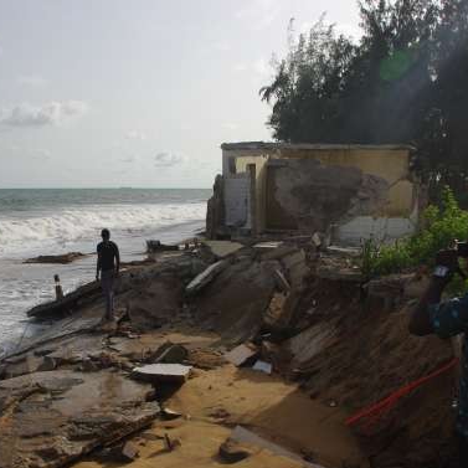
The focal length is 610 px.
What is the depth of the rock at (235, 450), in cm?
516.0
